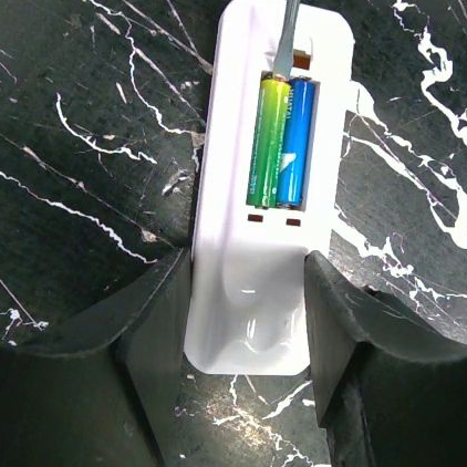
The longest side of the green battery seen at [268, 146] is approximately 4.3 centimetres.
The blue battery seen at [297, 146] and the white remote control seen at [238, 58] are 3.5 centimetres apart.
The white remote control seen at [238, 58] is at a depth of 14.2 centimetres.
